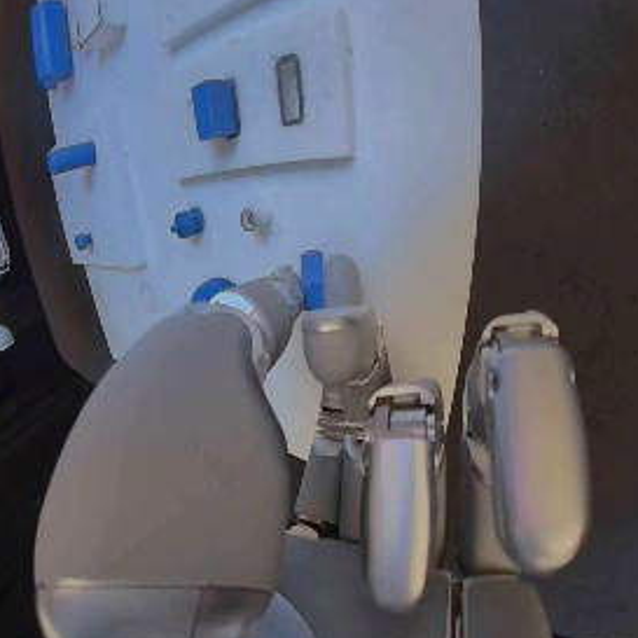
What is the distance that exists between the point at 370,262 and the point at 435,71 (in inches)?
3.12

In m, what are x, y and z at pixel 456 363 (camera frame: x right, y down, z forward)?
(0.073, 0.018, 0.161)

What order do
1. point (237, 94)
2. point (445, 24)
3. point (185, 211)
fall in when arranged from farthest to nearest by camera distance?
point (185, 211)
point (237, 94)
point (445, 24)

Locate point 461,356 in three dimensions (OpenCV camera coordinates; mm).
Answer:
(75, 15, 158)

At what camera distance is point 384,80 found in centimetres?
12.3

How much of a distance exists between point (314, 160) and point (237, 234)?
2.60 inches

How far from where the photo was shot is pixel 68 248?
0.327 metres

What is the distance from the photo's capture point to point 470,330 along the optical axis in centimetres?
15.2

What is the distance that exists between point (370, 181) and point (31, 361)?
1.294m

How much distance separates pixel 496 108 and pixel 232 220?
0.492 feet

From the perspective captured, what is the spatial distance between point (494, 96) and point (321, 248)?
10.3 cm

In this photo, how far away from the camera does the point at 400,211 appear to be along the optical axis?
14.5 centimetres

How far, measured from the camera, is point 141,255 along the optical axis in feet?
0.792

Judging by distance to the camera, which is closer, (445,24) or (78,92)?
(445,24)

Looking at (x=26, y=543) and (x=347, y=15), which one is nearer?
(x=347, y=15)

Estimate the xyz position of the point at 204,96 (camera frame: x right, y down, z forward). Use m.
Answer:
(-0.052, -0.086, 0.133)

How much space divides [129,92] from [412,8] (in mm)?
185

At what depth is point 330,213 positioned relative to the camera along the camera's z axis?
16.1 cm

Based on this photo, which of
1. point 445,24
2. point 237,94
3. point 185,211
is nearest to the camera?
point 445,24

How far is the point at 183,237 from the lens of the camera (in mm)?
196

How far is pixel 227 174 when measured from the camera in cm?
17.8

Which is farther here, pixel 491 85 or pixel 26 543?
pixel 26 543

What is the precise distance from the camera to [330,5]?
0.112 m
